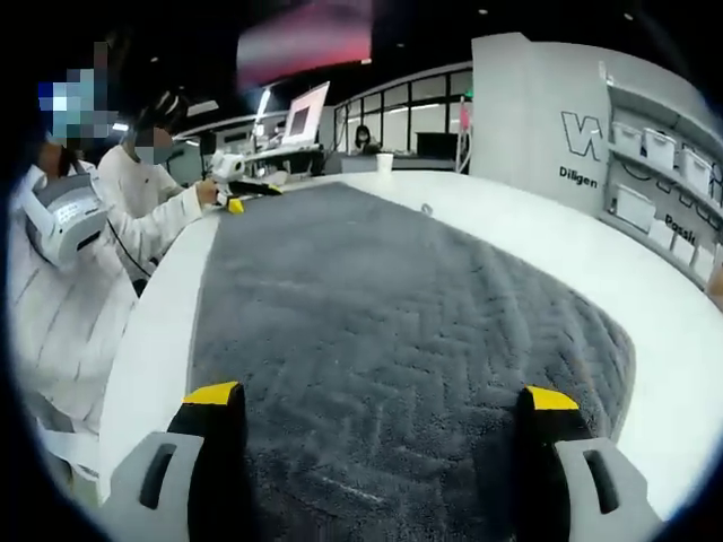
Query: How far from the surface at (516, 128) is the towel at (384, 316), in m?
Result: 2.901 m
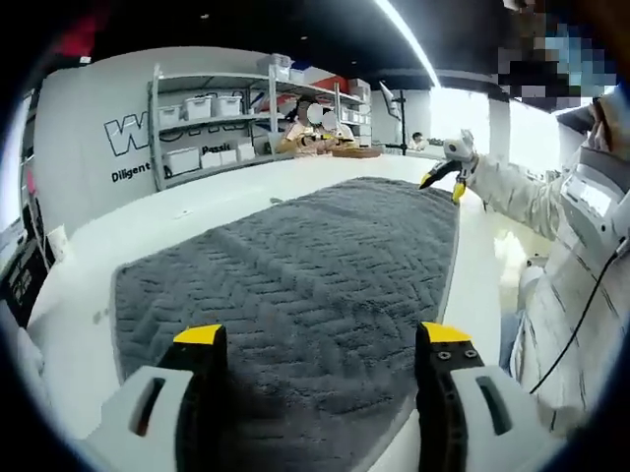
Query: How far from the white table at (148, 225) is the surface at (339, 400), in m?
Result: 0.512 m
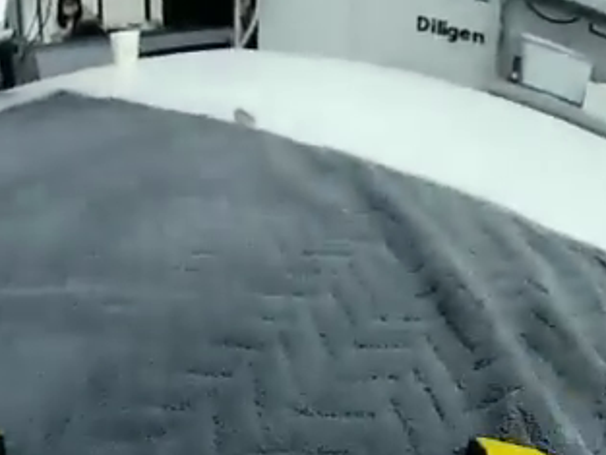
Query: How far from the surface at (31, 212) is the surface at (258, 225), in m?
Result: 0.144 m
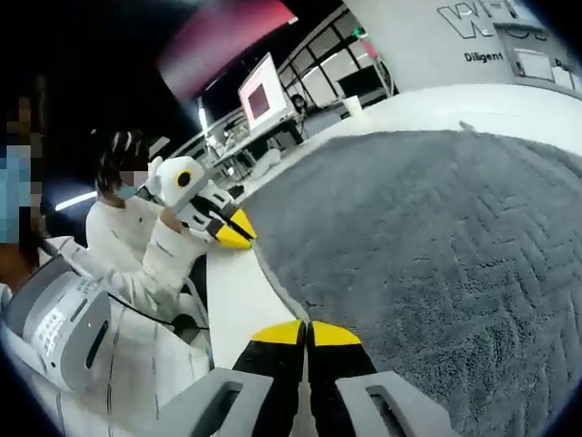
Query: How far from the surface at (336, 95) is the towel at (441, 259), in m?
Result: 4.815 m
